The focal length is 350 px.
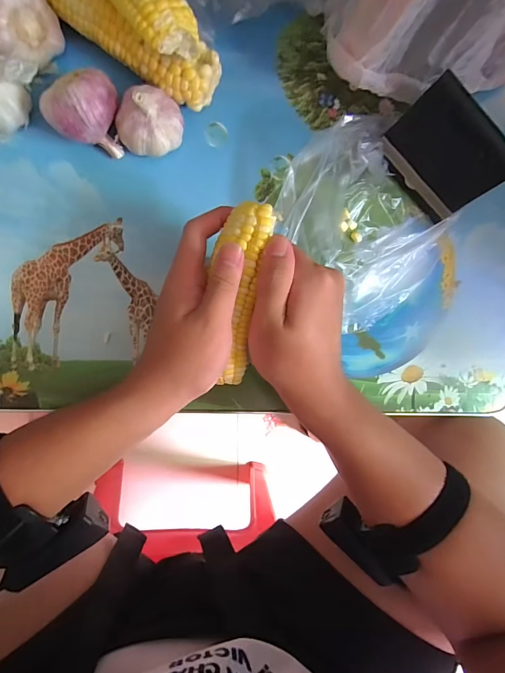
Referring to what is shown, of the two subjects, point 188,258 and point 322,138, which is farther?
point 322,138

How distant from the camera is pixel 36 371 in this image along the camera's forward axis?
28.8 cm

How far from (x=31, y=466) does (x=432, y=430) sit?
1.110 feet

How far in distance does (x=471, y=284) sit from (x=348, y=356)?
14.9cm

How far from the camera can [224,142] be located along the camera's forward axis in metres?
0.314

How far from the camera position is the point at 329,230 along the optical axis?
1.059ft

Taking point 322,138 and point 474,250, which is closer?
point 322,138

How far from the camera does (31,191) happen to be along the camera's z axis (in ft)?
0.948

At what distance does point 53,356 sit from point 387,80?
35.8cm

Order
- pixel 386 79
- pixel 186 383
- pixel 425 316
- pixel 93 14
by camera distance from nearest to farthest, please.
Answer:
pixel 186 383 < pixel 93 14 < pixel 386 79 < pixel 425 316

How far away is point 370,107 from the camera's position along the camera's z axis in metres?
0.343

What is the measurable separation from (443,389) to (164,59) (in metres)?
0.374

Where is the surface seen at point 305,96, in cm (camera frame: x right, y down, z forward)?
(4.9, -22.2, 32.8)

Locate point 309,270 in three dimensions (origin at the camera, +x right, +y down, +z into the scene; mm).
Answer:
(36, -43, 227)

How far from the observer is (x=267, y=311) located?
223mm

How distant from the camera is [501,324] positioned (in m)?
0.365

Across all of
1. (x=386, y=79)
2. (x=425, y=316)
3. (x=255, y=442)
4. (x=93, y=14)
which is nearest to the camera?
(x=93, y=14)

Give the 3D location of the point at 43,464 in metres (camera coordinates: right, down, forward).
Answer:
(-0.125, 0.077, 0.212)

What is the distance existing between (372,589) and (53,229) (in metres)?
0.419

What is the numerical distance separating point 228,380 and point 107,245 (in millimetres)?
153

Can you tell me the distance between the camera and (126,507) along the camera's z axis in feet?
2.461

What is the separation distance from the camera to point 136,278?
11.85 inches

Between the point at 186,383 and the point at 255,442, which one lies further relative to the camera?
the point at 255,442
